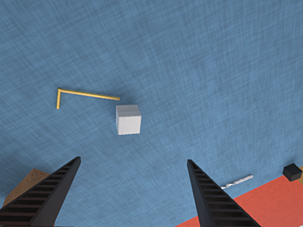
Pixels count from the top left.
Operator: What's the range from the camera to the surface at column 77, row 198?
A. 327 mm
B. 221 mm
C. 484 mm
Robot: A
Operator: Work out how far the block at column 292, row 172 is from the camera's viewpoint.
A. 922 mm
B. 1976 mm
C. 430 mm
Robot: C
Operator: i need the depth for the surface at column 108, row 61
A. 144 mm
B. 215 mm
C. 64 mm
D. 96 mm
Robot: B
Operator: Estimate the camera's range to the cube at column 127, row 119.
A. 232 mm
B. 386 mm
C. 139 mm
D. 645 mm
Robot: A
